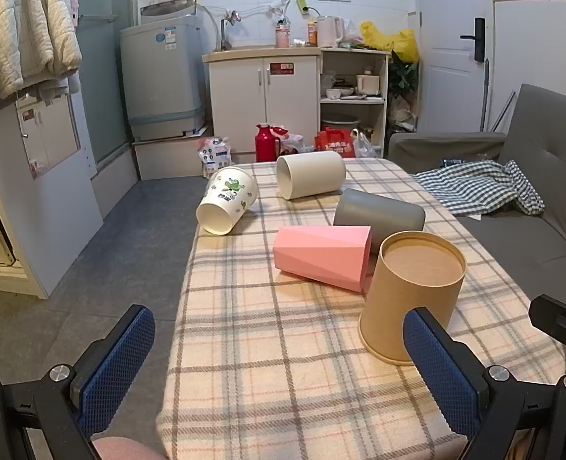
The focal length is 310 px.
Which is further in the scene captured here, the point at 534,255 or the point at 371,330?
the point at 534,255

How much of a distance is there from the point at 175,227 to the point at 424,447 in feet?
4.732

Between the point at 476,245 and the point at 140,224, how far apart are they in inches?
59.20

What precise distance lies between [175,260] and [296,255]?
102.4 cm

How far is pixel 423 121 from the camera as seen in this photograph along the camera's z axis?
2008 mm

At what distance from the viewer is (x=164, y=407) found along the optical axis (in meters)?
0.202

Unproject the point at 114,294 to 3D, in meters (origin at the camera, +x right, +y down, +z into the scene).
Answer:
(-0.644, 0.253, 1.026)

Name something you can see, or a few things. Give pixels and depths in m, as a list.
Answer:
- white printed cup [228, 205]: 0.390 m
- pink faceted cup [323, 257]: 0.299 m
- cream cup [312, 174]: 0.469 m

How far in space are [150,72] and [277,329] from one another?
1900 millimetres

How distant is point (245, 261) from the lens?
1.195ft

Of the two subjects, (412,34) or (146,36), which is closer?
(146,36)

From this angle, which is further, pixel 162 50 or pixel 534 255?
pixel 162 50

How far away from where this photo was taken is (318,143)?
1913 mm

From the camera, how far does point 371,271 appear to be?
34.3 cm

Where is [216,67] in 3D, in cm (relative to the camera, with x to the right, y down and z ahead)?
(-42.0, -103.2, 171.2)

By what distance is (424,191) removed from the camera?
513 mm

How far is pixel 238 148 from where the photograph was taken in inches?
78.88

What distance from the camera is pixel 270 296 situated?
12.33 inches
